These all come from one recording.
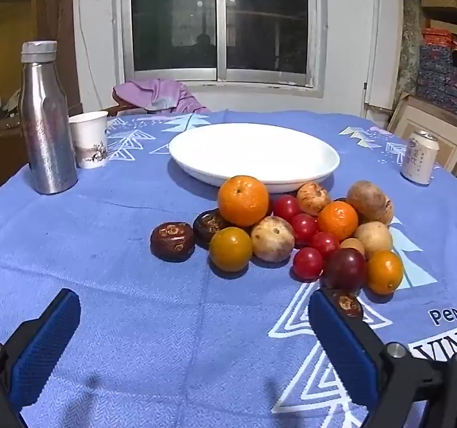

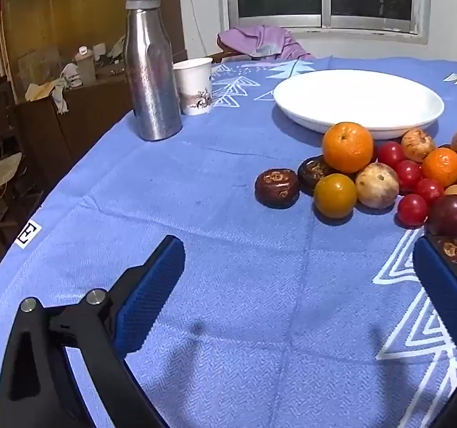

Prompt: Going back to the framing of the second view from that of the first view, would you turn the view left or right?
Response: Left

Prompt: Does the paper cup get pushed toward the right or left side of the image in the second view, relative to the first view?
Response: Right

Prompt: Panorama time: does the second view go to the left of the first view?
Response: Yes

